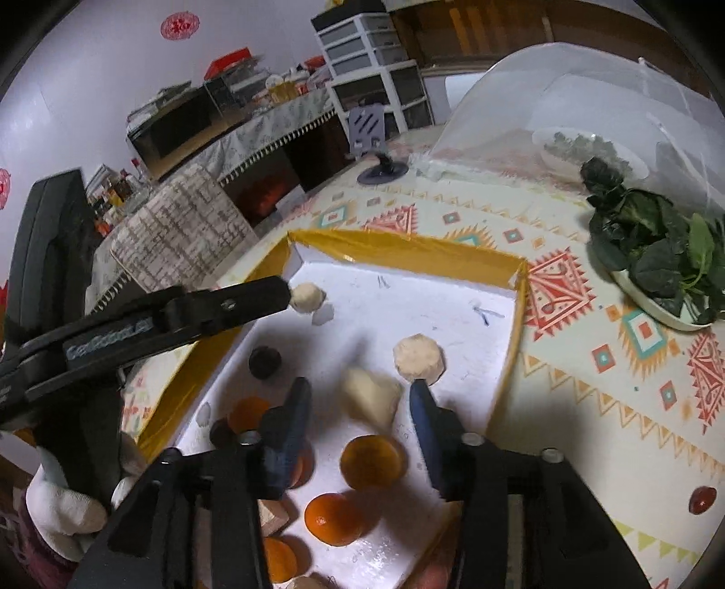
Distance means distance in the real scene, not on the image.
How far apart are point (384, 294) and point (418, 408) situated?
0.143m

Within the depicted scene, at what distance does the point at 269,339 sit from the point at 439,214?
0.706 ft

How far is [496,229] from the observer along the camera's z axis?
0.777 ft

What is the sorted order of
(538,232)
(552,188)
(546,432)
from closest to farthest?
(546,432) → (538,232) → (552,188)

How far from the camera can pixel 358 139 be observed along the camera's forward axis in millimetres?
337

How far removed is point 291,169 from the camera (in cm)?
147.4

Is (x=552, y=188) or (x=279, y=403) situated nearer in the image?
(x=279, y=403)

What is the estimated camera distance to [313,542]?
0.410 ft

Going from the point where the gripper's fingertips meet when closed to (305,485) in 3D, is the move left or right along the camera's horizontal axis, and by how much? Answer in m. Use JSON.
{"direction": "left", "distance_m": 0.035}

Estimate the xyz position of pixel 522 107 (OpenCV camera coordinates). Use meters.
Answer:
(0.216, -0.269, 0.241)

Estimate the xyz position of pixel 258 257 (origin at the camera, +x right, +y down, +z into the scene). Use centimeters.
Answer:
(-13.2, -7.4, 34.8)

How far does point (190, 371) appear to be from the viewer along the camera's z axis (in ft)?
0.694

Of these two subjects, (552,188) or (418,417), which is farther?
(552,188)

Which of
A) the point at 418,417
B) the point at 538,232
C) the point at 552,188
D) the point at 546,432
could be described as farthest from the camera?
the point at 552,188

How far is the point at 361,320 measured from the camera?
22.0 cm

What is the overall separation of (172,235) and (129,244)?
0.144 m

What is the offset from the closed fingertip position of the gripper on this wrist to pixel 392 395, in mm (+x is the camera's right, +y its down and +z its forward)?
(20, 15, 39)

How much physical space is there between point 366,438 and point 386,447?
0.012 meters

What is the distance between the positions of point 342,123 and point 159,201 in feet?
3.424

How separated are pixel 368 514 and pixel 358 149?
406 millimetres

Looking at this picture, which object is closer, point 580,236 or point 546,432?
point 546,432

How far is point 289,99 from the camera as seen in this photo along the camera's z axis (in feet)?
3.374

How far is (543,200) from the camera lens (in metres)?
0.241

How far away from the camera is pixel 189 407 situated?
21.3 centimetres

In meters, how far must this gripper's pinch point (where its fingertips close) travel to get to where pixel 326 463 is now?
0.069

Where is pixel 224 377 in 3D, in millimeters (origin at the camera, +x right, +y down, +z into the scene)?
(-124, 60, 232)

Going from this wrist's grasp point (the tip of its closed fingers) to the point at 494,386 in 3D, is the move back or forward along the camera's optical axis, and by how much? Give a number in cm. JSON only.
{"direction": "forward", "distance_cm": 2.3}
